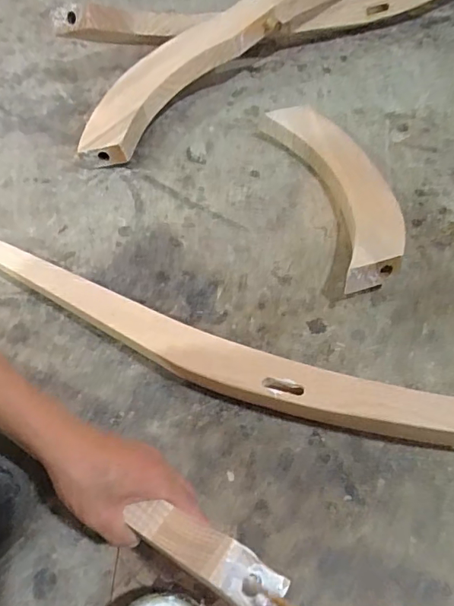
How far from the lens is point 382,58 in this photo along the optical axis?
2.701 feet

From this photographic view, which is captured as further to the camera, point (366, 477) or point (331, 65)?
point (331, 65)

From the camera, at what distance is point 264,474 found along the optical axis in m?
0.437

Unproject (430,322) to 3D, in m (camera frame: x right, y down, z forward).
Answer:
(0.220, 0.024, 0.538)

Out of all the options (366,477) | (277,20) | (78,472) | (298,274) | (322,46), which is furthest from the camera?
(322,46)

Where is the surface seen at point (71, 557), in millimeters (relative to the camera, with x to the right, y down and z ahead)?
(-136, 223, 391)

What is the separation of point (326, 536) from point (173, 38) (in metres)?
0.705

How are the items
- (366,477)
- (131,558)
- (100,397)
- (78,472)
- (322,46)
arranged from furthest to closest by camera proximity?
(322,46), (100,397), (366,477), (131,558), (78,472)

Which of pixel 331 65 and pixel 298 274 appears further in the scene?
pixel 331 65

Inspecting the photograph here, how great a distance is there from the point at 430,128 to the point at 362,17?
0.245 m

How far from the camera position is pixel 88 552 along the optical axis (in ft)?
1.292

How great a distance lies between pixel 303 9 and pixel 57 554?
31.43 inches

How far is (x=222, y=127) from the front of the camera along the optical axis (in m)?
0.732

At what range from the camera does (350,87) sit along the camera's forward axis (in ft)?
2.572

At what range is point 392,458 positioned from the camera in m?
0.447

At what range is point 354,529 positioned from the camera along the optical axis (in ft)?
1.334

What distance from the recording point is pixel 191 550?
0.965 ft

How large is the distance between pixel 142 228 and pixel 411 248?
326mm

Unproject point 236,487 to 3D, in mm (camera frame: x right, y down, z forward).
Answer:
(8, 171, 429)

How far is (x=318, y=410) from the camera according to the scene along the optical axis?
1.391ft

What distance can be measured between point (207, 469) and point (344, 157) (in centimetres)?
41.7

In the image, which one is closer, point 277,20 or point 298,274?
point 298,274

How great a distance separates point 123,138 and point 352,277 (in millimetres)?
358
